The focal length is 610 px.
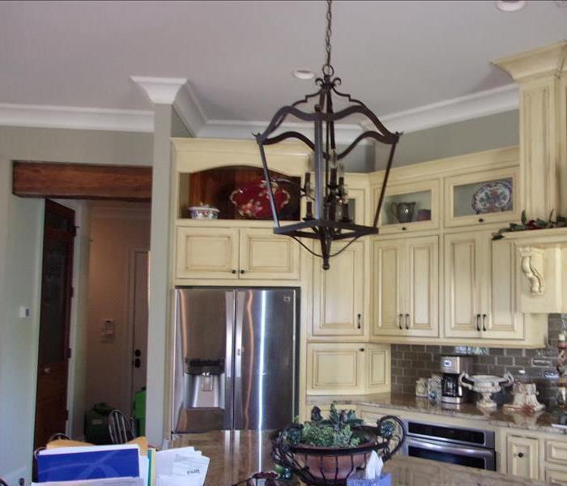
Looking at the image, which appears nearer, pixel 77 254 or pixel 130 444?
pixel 130 444

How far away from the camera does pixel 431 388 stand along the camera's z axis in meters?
4.07

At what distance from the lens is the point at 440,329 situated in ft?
12.9

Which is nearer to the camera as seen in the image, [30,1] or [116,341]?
[30,1]

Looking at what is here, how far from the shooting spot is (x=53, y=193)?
4535mm

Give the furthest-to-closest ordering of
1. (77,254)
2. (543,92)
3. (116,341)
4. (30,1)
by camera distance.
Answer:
(116,341), (77,254), (543,92), (30,1)

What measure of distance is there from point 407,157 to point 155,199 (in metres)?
1.83

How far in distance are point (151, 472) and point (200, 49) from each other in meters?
2.29

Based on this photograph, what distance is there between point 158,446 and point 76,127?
2333 mm

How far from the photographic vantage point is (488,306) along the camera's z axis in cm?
369

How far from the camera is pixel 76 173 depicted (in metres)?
4.51

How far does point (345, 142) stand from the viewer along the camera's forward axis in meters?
4.73

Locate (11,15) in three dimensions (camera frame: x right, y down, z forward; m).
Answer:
(-1.31, -1.09, 2.92)

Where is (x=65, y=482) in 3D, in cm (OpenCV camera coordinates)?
(-60, 65, 166)

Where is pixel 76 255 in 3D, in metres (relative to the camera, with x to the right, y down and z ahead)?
(-2.03, 0.12, 5.96)

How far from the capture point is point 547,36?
3123 millimetres

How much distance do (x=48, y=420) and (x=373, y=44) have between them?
4.21 meters

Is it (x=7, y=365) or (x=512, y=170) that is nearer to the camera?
(x=512, y=170)

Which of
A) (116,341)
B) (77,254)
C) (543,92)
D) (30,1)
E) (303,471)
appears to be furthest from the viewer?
(116,341)

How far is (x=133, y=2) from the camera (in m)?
2.77

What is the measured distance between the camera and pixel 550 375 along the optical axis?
3658mm

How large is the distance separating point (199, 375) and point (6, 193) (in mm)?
2026

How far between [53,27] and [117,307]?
478cm
